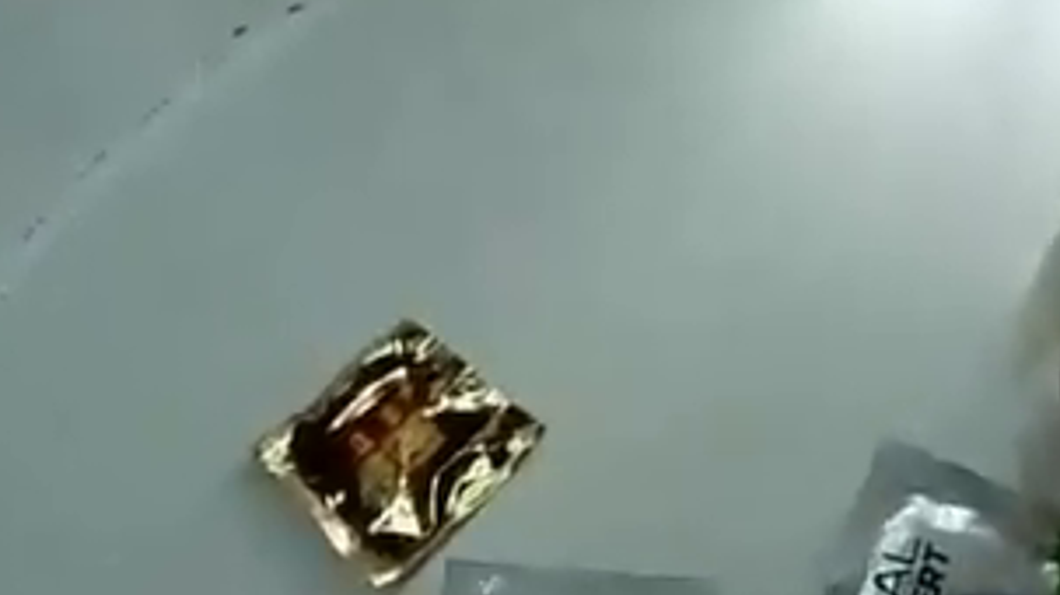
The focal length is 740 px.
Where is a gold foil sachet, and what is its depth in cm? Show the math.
Pixel: (414, 439)
Endpoints: (317, 524), (477, 373)
Apparent size = √((477 − 317)² + (524 − 373)²) = 220 px
True size ≈ 6.4 cm
Depth = focal length × true size ÷ apparent size = 740 × 6.4 ÷ 220 = 21.5 cm
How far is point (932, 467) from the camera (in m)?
0.192
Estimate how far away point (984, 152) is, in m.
0.266
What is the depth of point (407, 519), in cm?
19.5
